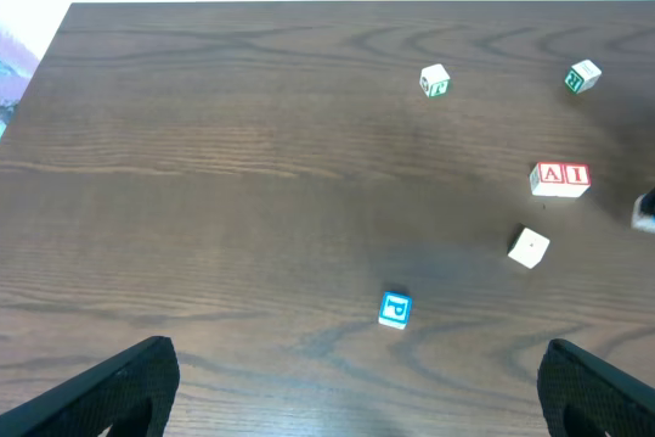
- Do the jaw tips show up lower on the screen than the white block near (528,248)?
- yep
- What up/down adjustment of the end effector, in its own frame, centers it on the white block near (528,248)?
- down by 15.3 centimetres
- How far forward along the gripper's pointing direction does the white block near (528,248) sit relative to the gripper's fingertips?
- 31.2 centimetres
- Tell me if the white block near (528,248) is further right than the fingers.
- yep
